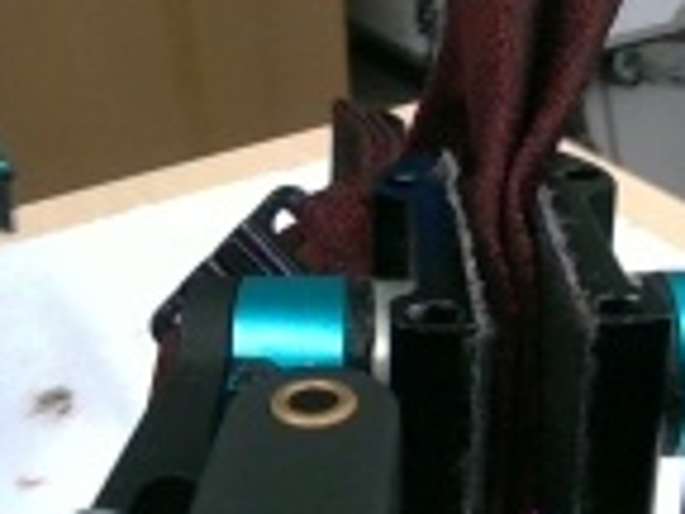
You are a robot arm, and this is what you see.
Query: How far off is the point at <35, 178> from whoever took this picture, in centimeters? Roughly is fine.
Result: It's roughly 208 centimeters from the lens.
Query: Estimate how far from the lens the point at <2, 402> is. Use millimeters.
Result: Roughly 505 millimeters.
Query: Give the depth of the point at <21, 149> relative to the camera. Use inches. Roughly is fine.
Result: Its depth is about 80 inches.
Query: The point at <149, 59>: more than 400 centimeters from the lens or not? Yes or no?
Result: No.
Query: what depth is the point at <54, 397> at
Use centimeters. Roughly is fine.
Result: It's 50 centimeters away.
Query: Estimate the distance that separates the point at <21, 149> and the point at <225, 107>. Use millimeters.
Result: The distance is about 421 millimeters.
